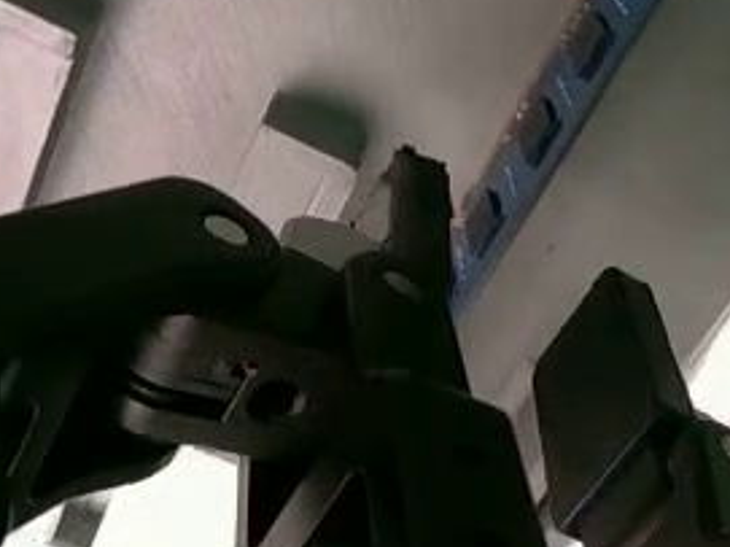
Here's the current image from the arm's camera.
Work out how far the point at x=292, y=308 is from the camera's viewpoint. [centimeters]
11.1 cm
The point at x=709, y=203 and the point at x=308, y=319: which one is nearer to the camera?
The point at x=308, y=319
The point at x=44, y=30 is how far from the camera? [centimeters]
16.5 cm
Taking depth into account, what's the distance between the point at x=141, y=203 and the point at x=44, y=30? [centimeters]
6.7 cm
